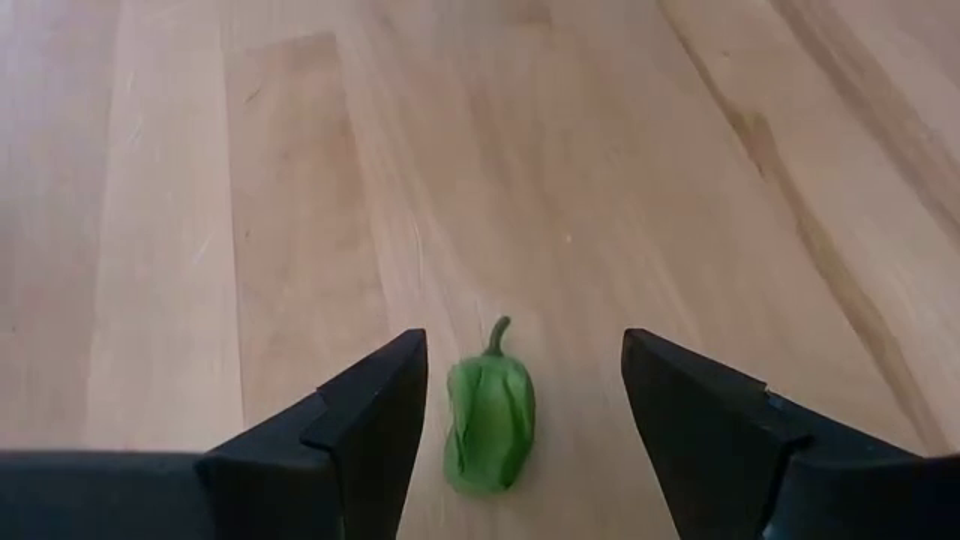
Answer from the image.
The breadth of the green pepper is about 22 mm.
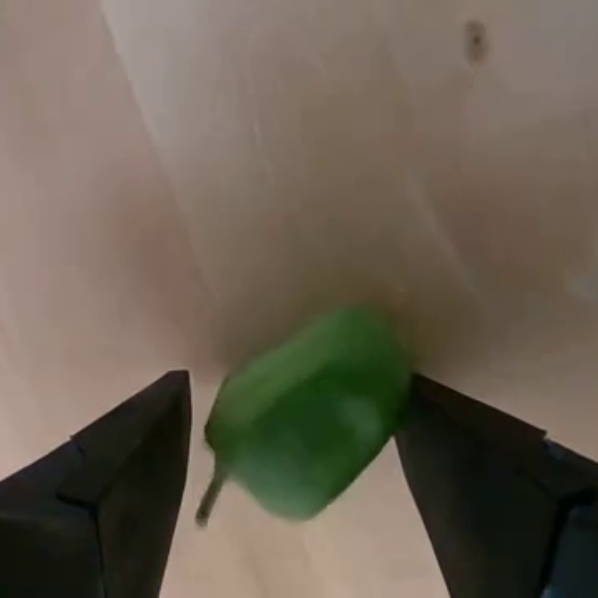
The breadth of the small green pepper is about 28 mm.
